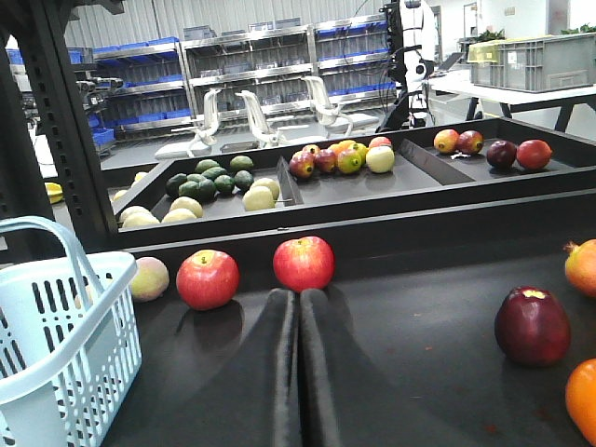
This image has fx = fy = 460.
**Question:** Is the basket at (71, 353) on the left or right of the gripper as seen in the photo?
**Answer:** left

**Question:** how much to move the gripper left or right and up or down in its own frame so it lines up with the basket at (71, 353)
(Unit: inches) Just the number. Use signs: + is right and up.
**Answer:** -7.6, -7.6

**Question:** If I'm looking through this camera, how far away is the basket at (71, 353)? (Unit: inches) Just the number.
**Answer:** 16.0

